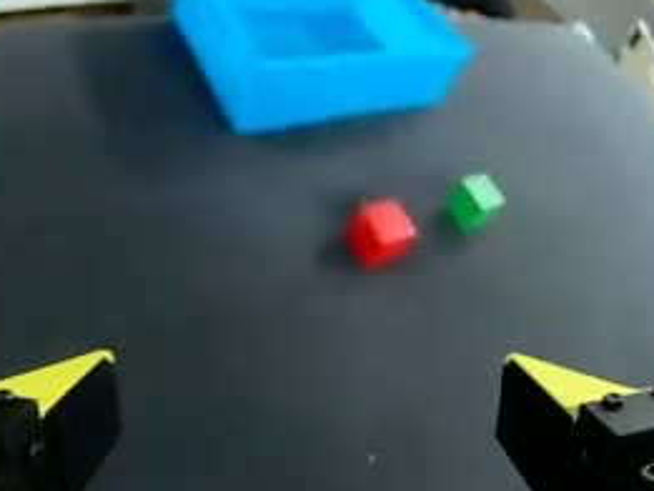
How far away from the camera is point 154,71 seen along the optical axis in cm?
38.7

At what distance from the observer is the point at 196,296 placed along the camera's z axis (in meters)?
0.30

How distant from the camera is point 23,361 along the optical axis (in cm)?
23.6

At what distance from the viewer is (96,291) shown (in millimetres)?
273

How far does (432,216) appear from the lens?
1.330 ft

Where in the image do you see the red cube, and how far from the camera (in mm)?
(384, 234), 340 mm

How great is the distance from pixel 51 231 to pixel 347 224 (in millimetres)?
196

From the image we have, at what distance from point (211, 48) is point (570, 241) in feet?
1.17

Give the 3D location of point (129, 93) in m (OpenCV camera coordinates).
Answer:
(-0.149, -0.111, 0.365)

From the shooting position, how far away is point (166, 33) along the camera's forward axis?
0.42 meters

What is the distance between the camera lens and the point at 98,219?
298 mm

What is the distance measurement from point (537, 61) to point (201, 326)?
0.61 m

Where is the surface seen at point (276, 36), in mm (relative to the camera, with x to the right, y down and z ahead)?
(-47, -195, 466)

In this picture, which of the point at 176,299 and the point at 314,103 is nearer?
the point at 176,299

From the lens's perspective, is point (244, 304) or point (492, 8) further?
point (492, 8)

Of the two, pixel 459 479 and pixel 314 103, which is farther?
pixel 314 103

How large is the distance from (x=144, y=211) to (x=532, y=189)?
352mm

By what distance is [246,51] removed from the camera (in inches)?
13.11
